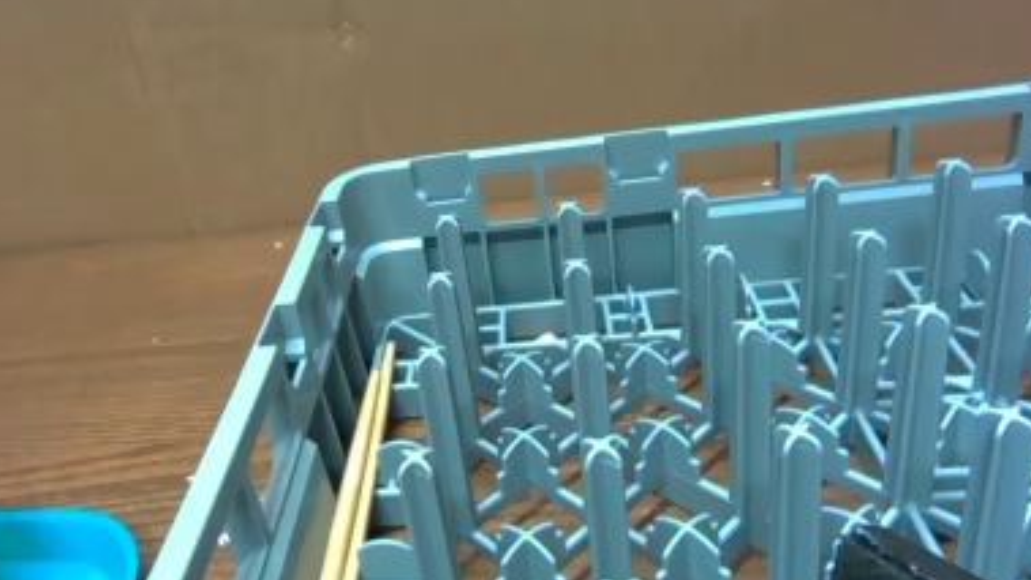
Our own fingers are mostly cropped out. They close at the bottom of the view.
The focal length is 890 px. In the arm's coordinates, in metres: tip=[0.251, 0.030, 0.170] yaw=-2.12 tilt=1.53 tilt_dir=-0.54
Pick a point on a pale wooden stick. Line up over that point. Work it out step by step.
Pale wooden stick: pixel (374, 412)
Where the gripper would land: below the picture
Offset right in the picture ≈ -0.042 m
Offset up in the picture ≈ 0.237 m
Picture right, in the arm's axes = (cos(yaw), sin(yaw)) = (cos(-2.12), sin(-2.12)) = (-0.522, -0.853)
Picture up, in the arm's axes = (-sin(yaw), cos(yaw)) = (0.853, -0.522)
Move = offset right × picture right + offset up × picture up = -0.042 × (-0.522, -0.853) + 0.237 × (0.853, -0.522) = (0.224, -0.088) m
Target = tip + move = (0.251, 0.030) + (0.224, -0.088) = (0.475, -0.058) m
Length of the move = √(0.224² + (-0.088)²) = 0.241 m
Lined up before the move (within 0.02 m)? 0.241 ≥ 0.02, so no
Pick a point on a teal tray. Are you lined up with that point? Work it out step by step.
Teal tray: pixel (66, 573)
Where the gripper would land: below the picture
Offset right in the picture ≈ -0.177 m
Offset up in the picture ≈ 0.198 m
Picture right, in the arm's axes = (cos(yaw), sin(yaw)) = (cos(-2.12), sin(-2.12)) = (-0.522, -0.853)
Picture up, in the arm's axes = (-sin(yaw), cos(yaw)) = (0.853, -0.522)
Move = offset right × picture right + offset up × picture up = -0.177 × (-0.522, -0.853) + 0.198 × (0.853, -0.522) = (0.261, 0.048) m
Target = tip + move = (0.251, 0.030) + (0.261, 0.048) = (0.512, 0.078) m
Length of the move = √(0.261² + 0.048²) = 0.265 m
Lined up (within 0.02 m)? 0.265 ≥ 0.02, so no
